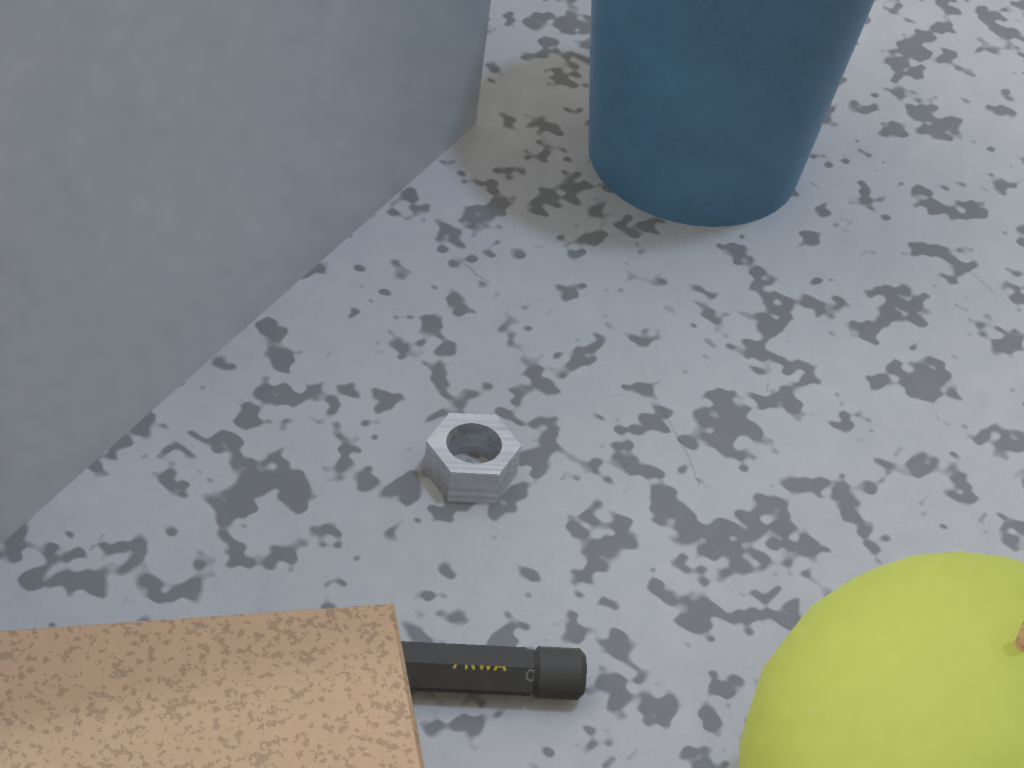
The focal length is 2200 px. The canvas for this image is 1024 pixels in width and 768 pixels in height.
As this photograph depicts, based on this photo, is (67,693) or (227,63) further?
(227,63)

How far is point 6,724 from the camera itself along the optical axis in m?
0.312

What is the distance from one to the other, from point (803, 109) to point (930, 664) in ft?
0.590

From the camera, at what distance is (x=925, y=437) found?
453mm

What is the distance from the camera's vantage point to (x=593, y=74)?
489 mm

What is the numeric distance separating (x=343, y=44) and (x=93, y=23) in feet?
0.287

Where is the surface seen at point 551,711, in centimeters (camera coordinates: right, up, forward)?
(0.7, -5.8, 39.2)

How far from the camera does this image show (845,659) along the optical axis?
332 mm

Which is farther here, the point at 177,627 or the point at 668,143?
the point at 668,143

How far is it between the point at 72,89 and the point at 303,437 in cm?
10.0

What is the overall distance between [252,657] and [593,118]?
0.207m

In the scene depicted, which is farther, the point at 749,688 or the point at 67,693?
the point at 749,688

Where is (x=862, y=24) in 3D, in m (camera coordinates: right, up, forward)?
(0.075, 0.077, 0.469)

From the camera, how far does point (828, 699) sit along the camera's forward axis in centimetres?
32.9

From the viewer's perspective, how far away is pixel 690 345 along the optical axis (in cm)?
46.6

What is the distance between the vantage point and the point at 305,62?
0.425 metres

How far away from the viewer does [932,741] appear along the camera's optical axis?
1.045 feet

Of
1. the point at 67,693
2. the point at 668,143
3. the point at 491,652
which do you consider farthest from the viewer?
the point at 668,143

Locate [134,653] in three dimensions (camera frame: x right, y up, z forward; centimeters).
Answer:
(-5.6, -4.0, 32.3)

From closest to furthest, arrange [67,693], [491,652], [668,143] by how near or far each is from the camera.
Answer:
1. [67,693]
2. [491,652]
3. [668,143]

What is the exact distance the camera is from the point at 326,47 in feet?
1.411

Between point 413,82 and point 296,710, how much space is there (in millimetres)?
190
